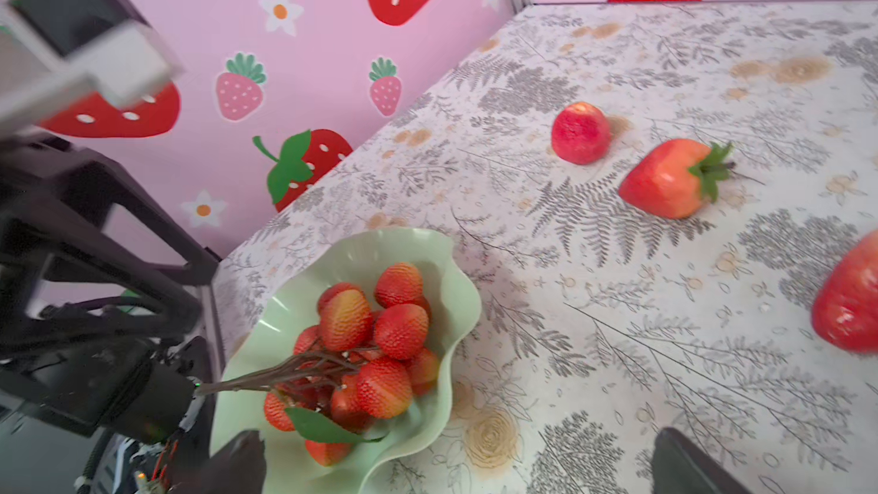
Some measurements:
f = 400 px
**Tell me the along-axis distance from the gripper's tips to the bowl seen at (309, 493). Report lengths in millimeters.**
96 mm

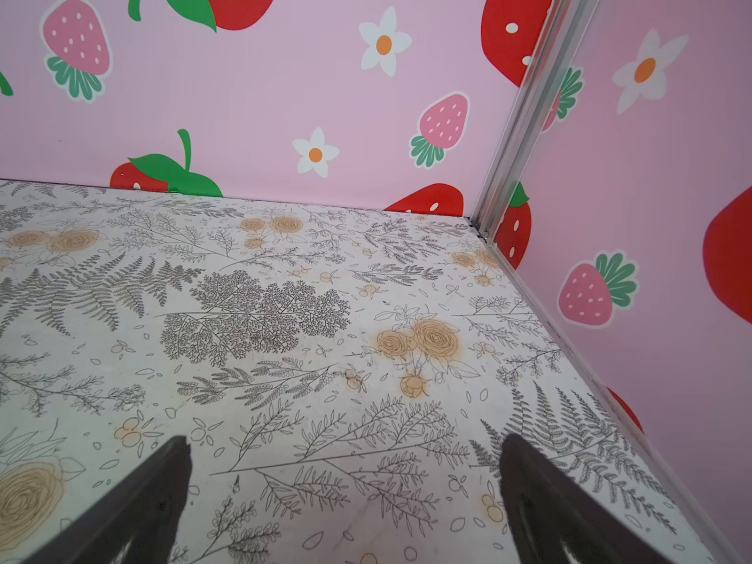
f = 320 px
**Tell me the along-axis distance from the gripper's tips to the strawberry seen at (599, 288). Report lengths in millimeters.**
216 mm

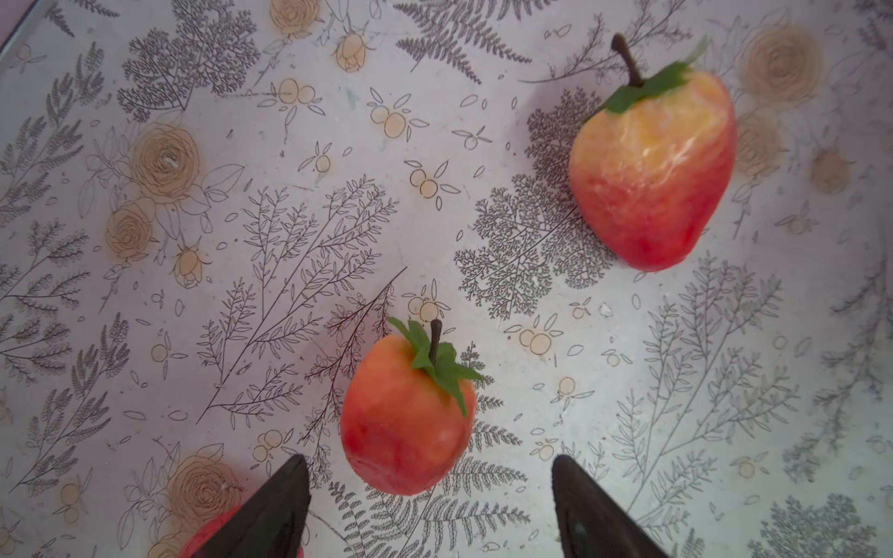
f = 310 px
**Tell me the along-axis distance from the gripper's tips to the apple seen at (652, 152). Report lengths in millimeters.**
65 mm

